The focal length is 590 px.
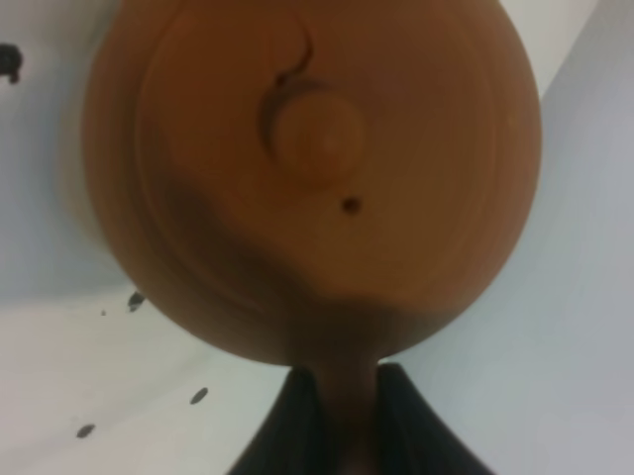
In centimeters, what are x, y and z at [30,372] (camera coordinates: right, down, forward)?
(-10.6, 4.9, 22.4)

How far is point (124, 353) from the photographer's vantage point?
25.7cm

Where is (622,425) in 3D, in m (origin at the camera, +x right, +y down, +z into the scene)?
(0.226, 0.135, 0.443)

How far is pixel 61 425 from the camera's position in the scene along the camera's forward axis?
0.26 m

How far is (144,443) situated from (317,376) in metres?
0.24

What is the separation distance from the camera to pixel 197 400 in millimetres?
331

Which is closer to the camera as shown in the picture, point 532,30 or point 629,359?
point 532,30

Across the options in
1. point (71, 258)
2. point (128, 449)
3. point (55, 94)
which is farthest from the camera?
point (128, 449)

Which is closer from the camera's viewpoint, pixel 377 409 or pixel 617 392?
pixel 377 409

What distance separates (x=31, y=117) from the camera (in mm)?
165

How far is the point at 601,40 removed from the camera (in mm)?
398

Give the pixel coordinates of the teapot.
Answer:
(317,168)

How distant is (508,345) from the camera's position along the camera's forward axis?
469 mm

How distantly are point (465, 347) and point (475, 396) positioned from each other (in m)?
0.04

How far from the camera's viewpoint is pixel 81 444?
0.900ft

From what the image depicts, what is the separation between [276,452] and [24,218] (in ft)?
0.44

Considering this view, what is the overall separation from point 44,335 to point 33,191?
0.06m

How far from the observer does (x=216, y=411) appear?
35.4 centimetres
